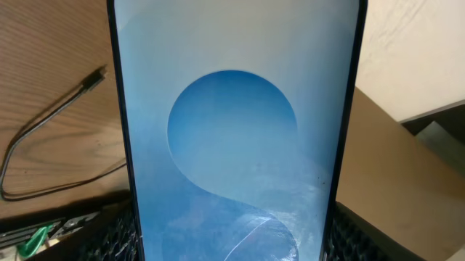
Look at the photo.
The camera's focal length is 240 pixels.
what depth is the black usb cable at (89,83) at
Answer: The depth is 26.1 cm.
